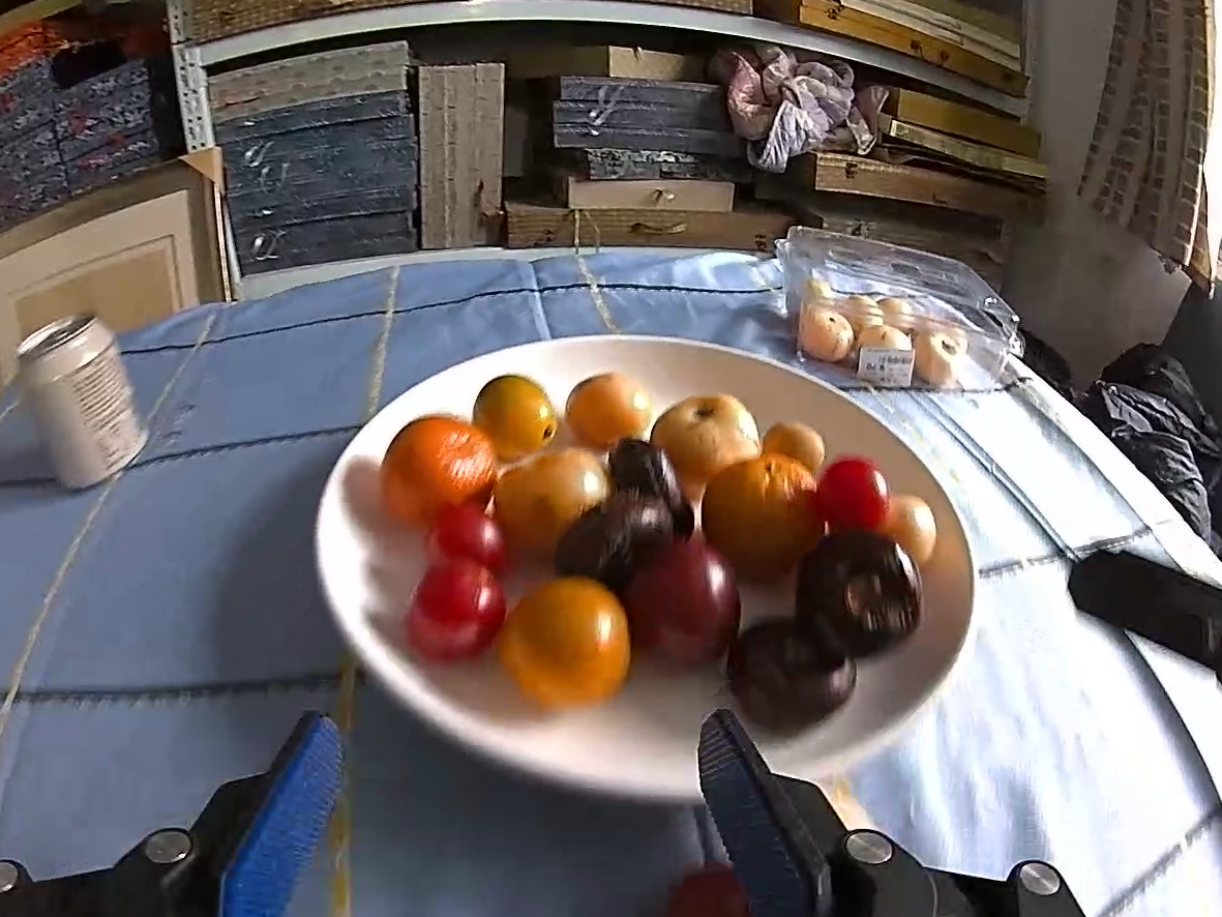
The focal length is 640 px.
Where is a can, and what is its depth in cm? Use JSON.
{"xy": [72, 372], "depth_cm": 26.4}
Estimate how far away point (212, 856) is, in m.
0.073
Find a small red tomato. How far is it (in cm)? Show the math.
Pixel: (457, 610)
Endpoints: (432, 660), (480, 565)
Apparent size = √((480 − 432)² + (660 − 565)²) = 106 px
Real size ≈ 3.3 cm
Depth = focal length × real size / apparent size = 640 × 3.3 / 106 = 19.9 cm
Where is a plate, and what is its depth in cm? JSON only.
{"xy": [630, 745], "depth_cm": 18.2}
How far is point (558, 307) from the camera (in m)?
0.442
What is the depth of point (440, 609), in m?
0.194
